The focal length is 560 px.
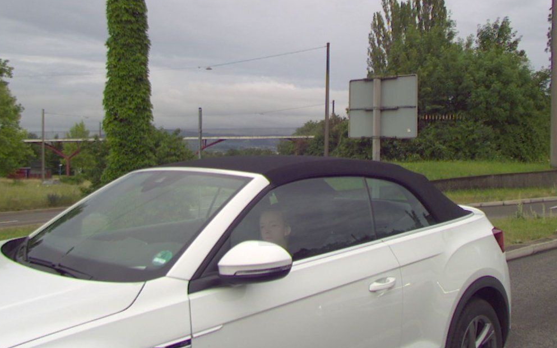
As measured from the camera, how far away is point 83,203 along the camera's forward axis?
3191 millimetres

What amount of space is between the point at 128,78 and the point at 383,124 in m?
6.62

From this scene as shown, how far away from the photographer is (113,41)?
1413 cm

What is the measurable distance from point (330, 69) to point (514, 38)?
13.1m

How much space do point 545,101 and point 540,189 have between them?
40.3ft

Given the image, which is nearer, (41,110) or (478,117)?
(478,117)

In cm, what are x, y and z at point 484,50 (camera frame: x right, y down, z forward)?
(1293, -748, 3487)

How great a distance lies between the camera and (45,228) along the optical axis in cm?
315

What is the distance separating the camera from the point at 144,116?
583 inches

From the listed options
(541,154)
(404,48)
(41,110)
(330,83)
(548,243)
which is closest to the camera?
(548,243)

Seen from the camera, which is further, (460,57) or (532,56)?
(532,56)

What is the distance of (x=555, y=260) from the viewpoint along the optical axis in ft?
28.6

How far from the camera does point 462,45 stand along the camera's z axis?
133 ft

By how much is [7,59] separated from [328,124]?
29542 mm

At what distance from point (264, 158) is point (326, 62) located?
40631 millimetres

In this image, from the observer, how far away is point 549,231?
11032 millimetres

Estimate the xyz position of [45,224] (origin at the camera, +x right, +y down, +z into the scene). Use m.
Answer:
(-1.33, 0.27, 3.15)

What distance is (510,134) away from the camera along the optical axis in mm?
33052

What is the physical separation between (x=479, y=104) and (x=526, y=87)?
304cm

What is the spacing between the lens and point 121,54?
46.2 ft

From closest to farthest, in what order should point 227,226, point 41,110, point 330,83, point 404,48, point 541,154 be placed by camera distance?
1. point 227,226
2. point 541,154
3. point 404,48
4. point 330,83
5. point 41,110

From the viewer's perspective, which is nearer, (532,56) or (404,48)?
(532,56)

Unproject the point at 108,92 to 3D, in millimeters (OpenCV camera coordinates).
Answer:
(-4393, -2037, 14286)
